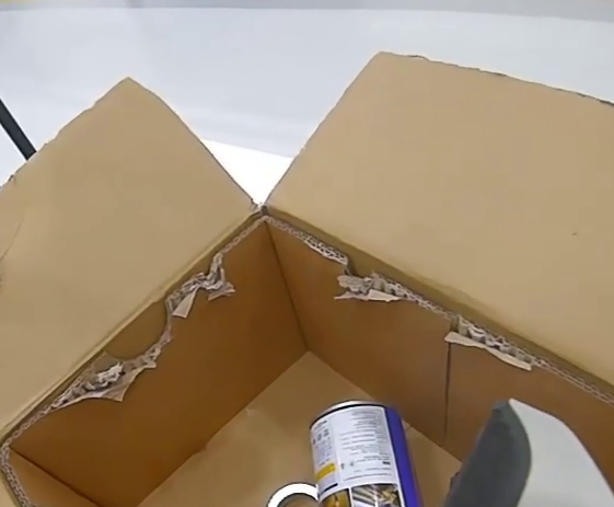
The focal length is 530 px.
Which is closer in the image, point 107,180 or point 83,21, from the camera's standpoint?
point 107,180

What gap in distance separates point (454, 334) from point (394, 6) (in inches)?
84.84

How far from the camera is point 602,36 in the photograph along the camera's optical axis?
180.6cm

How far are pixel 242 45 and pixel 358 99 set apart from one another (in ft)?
6.83

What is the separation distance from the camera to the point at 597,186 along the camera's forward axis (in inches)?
11.25

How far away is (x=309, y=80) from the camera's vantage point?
2017 millimetres

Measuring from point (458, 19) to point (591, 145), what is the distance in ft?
6.34

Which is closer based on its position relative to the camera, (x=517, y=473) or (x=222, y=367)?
(x=517, y=473)

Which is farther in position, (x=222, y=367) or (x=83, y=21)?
(x=83, y=21)

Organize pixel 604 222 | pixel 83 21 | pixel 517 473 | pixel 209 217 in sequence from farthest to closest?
pixel 83 21
pixel 209 217
pixel 604 222
pixel 517 473

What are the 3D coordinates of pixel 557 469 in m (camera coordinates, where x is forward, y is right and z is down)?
(0.082, 0.039, 0.034)

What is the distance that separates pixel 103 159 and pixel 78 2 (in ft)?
10.83

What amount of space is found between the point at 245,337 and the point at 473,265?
183 millimetres

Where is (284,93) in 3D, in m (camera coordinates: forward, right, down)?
(1.995, -0.096, -0.532)

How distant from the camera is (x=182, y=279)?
0.35m

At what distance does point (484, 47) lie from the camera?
1911mm

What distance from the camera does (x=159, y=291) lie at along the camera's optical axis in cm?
33.9

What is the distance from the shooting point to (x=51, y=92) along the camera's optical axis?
2513mm

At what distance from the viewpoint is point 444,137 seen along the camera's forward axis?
336 mm

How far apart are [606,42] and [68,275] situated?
1.87 m

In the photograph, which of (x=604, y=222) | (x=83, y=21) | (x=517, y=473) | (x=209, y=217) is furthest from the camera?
(x=83, y=21)

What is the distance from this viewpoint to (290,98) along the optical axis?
6.452ft

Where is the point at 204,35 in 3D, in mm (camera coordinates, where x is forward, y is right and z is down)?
(2446, -456, -907)
